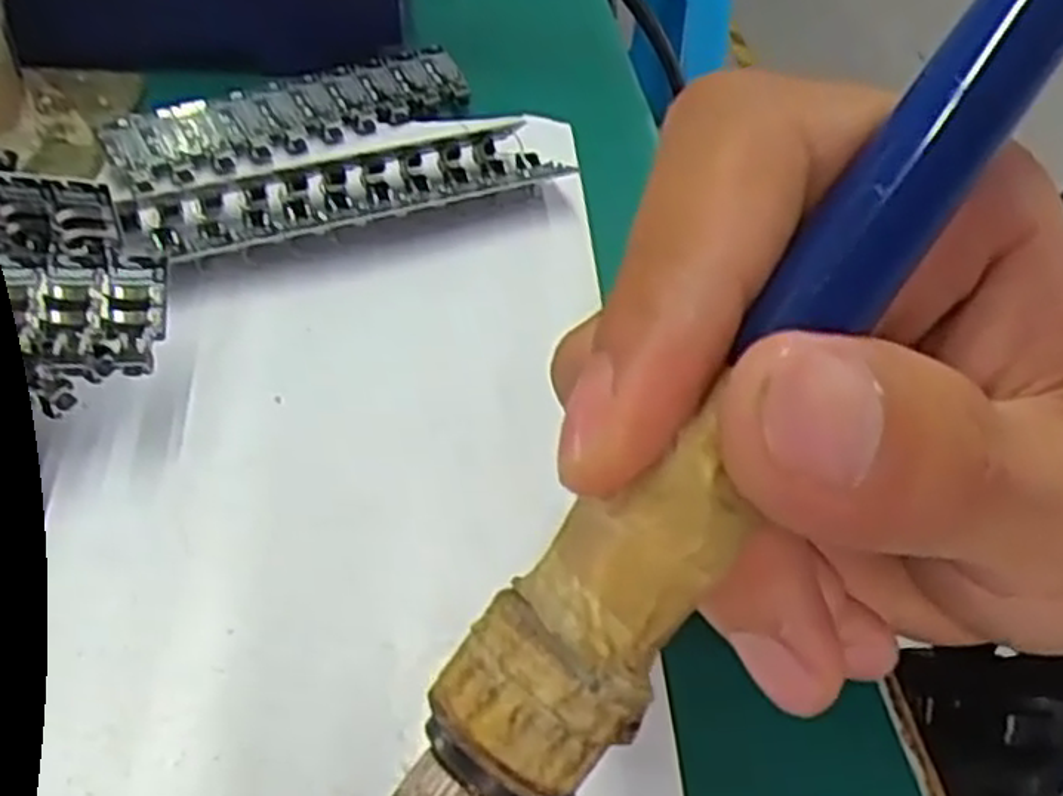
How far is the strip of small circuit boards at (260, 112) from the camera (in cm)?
29.7
